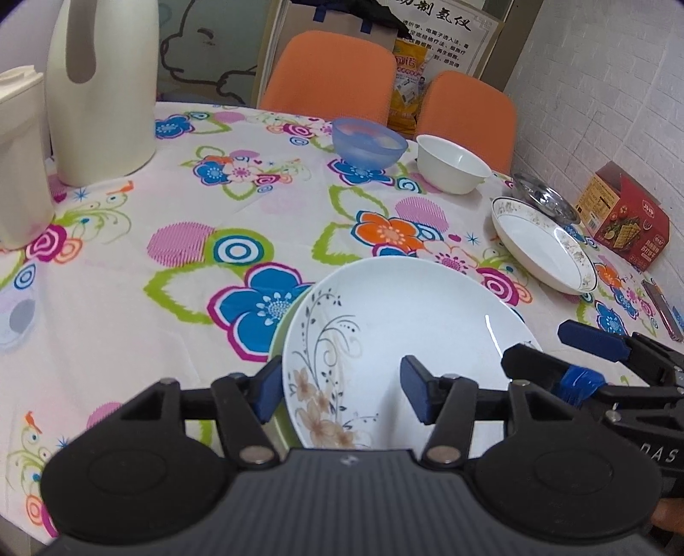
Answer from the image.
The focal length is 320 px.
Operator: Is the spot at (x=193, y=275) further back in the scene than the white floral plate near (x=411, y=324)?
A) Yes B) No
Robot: A) Yes
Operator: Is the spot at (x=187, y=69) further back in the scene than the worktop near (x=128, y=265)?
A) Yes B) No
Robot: A) Yes
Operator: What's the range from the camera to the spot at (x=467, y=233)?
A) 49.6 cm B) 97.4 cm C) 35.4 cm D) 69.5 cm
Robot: C) 35.4 cm
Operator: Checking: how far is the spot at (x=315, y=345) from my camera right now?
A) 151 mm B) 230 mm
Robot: A) 151 mm
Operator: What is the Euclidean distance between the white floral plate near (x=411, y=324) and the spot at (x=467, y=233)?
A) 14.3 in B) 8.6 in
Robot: B) 8.6 in
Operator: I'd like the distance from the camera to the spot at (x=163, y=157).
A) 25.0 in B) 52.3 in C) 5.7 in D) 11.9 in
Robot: D) 11.9 in
